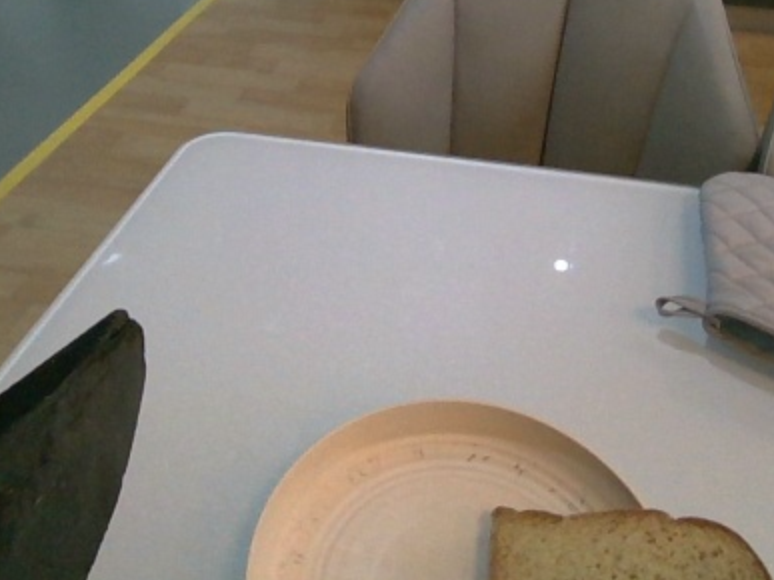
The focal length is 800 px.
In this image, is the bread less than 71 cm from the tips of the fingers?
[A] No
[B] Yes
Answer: [B]
